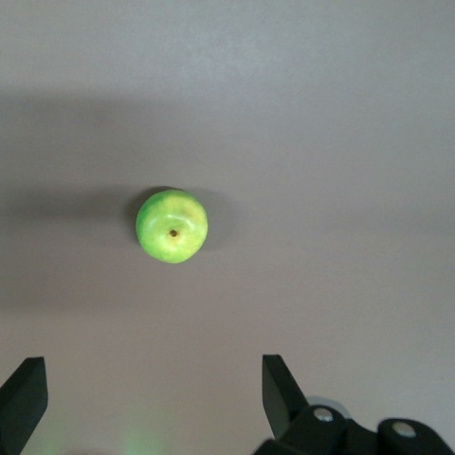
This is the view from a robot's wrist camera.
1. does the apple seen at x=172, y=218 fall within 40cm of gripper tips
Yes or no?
Yes.
